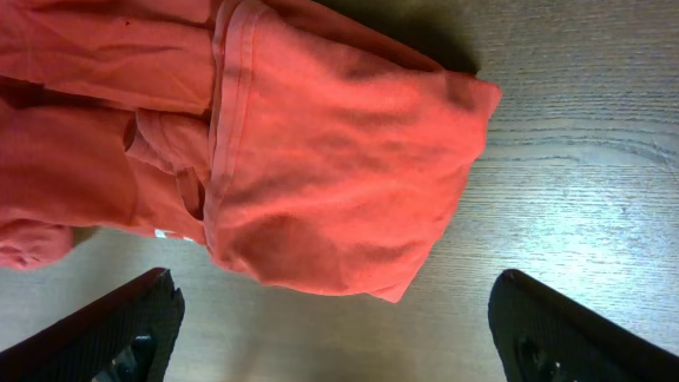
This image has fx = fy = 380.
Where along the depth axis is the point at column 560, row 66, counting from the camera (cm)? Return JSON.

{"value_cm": 21.1}

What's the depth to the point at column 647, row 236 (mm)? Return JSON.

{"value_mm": 247}

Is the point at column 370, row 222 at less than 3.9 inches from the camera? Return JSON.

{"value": false}

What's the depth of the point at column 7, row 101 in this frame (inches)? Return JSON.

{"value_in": 9.5}

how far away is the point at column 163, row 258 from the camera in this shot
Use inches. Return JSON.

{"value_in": 13.0}

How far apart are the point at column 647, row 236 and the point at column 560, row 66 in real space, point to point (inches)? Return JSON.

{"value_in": 5.1}

